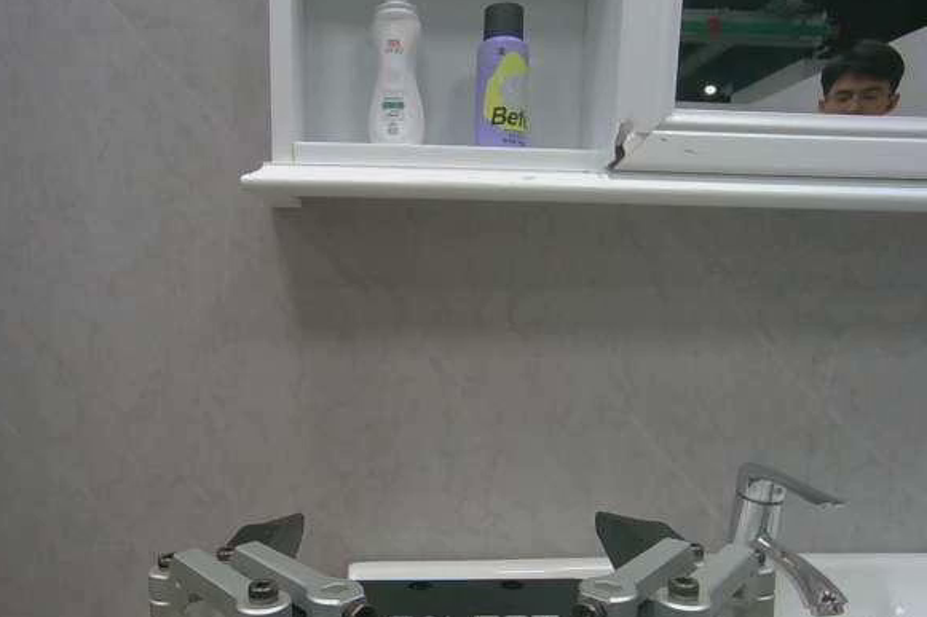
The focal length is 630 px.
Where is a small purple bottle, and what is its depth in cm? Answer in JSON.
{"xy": [503, 55], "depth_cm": 52.1}
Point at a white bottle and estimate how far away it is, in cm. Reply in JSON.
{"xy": [396, 106], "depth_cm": 53.3}
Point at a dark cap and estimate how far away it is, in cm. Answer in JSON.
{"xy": [503, 18], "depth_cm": 52.3}
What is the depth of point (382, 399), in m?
0.637
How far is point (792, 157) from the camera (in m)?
0.512
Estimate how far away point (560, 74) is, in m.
0.602
